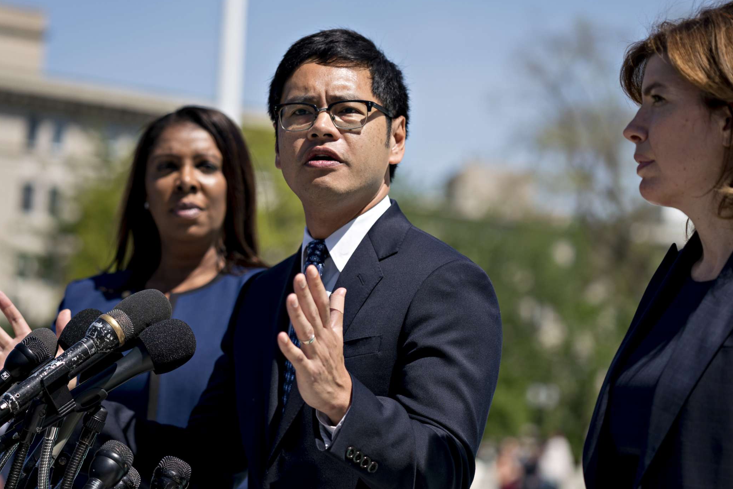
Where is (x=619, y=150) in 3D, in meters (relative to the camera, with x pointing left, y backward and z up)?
(-8.27, -33.36, 3.08)

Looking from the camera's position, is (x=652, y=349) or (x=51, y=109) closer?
(x=652, y=349)

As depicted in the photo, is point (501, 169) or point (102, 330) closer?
point (102, 330)

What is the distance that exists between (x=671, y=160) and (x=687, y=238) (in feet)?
1.53

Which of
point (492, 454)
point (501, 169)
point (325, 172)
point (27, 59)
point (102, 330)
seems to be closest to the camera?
point (102, 330)

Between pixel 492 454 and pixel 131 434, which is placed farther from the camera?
pixel 492 454

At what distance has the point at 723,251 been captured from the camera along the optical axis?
2.47m

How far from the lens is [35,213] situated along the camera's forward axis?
5820 centimetres

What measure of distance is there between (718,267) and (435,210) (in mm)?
43984

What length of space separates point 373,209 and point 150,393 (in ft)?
4.23

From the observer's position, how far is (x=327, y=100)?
9.99ft

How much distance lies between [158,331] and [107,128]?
5583cm

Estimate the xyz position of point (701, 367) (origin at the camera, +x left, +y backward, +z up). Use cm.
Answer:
(-75, -226, -27)

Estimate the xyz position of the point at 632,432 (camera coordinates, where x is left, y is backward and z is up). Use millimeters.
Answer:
(-626, -2381, -442)

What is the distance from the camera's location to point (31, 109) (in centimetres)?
5680

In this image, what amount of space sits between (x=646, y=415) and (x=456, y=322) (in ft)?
1.92

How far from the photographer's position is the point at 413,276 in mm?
2837

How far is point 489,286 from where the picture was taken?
9.26 feet

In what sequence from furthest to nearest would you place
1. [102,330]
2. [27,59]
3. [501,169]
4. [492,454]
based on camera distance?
[27,59], [501,169], [492,454], [102,330]

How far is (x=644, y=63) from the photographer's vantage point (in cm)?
274

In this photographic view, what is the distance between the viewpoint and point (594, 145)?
3357cm

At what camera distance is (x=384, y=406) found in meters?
2.44

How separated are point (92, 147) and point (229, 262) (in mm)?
27535
